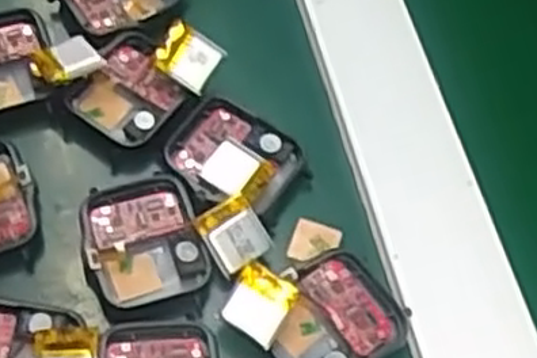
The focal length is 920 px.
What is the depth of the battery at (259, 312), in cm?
28.3
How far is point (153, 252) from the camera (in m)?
0.30
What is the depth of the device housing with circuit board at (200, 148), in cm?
31.8
